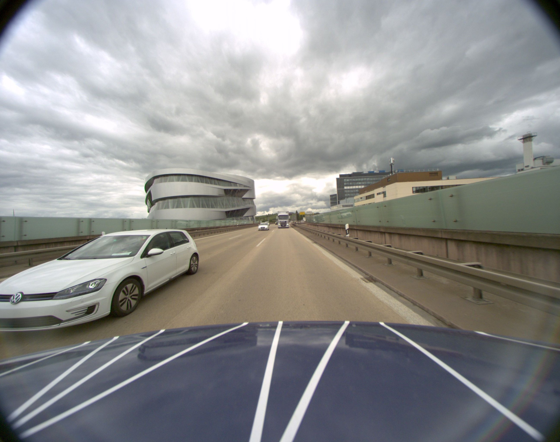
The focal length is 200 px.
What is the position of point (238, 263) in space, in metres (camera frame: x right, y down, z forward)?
(-1.73, 1.65, 8.02)

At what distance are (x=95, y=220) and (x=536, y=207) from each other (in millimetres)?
17310

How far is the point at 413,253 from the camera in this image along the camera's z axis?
6235 millimetres

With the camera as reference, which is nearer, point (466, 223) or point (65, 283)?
point (65, 283)

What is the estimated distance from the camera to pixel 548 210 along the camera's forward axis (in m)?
3.02

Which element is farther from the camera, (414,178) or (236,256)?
(414,178)

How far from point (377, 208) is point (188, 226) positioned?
68.4ft

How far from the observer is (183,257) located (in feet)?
17.8

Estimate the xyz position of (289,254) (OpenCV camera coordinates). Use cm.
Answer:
(41, 158, 984)

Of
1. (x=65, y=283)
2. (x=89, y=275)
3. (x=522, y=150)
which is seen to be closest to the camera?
(x=65, y=283)

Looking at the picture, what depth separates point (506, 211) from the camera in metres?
3.57

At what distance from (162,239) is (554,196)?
732 cm

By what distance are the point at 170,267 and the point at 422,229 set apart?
7.00m

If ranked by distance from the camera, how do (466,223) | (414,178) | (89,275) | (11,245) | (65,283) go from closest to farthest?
(65,283), (89,275), (466,223), (11,245), (414,178)

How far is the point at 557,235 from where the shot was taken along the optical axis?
296 cm

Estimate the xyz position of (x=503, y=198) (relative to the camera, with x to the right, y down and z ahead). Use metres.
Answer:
(4.07, -0.45, 3.59)

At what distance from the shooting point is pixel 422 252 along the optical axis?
581cm

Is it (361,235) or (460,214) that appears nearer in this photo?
(460,214)

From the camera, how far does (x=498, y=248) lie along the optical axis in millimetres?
3600

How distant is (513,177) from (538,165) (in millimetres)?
23215

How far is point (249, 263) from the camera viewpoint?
8047mm

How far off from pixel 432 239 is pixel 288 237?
574 inches

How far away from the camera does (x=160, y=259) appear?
416 centimetres
